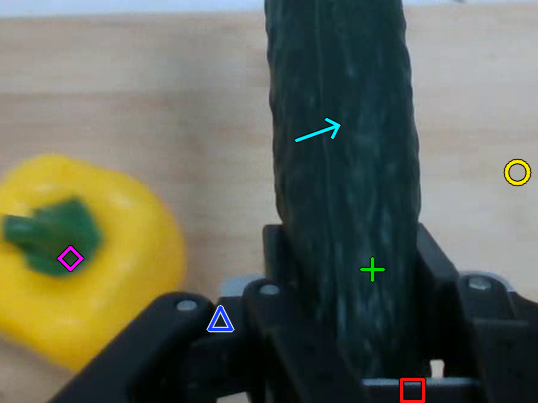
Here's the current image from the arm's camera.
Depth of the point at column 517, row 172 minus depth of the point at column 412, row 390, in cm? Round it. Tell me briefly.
Something like 22 cm.
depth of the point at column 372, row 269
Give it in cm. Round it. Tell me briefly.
Roughly 16 cm from the viewpoint.
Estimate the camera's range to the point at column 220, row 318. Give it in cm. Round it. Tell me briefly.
Close to 15 cm.
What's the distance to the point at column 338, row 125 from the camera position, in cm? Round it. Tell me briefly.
Around 16 cm.
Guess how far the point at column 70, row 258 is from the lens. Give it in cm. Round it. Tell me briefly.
About 27 cm from the camera.
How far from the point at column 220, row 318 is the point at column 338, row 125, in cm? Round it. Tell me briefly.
Roughly 5 cm in a straight line.
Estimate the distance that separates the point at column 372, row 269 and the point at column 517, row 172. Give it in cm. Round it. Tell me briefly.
Somewhere around 20 cm.
